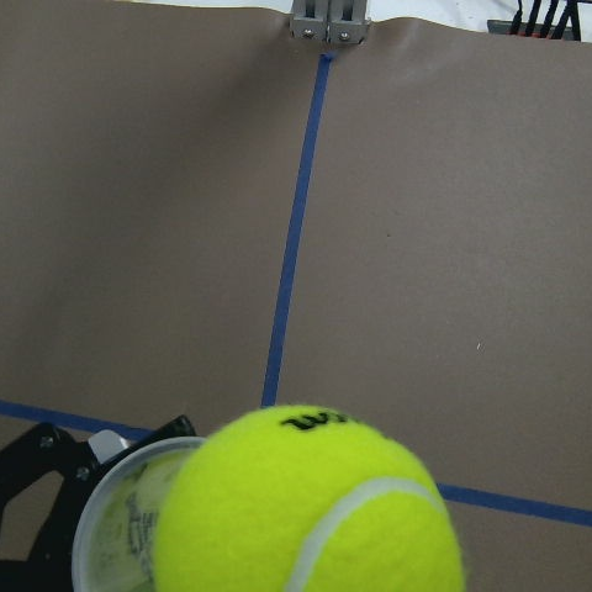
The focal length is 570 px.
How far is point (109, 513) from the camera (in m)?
0.206
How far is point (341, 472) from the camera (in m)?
0.112
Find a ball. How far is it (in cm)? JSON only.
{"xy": [296, 500], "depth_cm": 10.8}
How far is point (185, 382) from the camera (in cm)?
42.0
